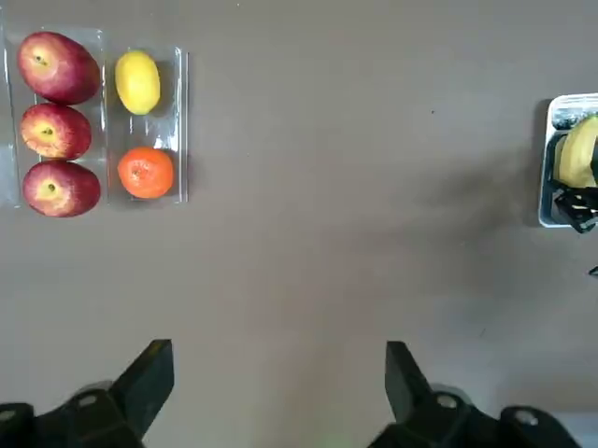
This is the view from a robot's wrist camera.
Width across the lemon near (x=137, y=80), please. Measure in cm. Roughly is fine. About 6 cm.
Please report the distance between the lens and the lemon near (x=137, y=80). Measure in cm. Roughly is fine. About 47 cm.
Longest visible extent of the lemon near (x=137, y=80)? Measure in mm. About 83 mm.
